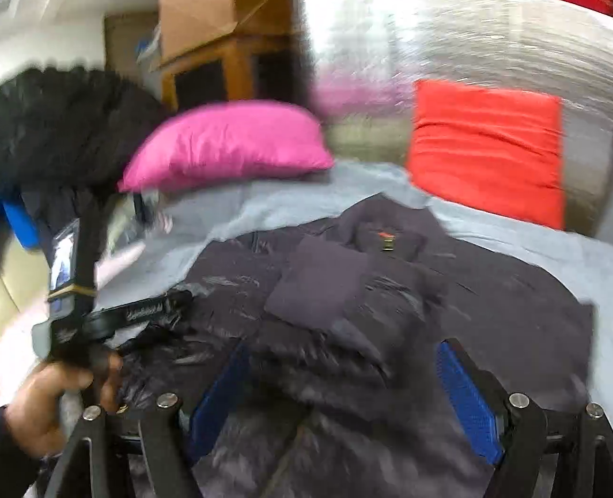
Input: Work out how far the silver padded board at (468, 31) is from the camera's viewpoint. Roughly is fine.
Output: 20 in
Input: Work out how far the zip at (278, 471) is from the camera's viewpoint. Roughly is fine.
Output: 7 in
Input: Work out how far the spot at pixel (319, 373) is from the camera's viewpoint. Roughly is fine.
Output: 9 in
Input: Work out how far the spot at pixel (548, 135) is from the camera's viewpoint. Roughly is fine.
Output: 19 in
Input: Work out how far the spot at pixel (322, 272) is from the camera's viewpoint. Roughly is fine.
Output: 12 in
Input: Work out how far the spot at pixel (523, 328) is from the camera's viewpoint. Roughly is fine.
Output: 9 in
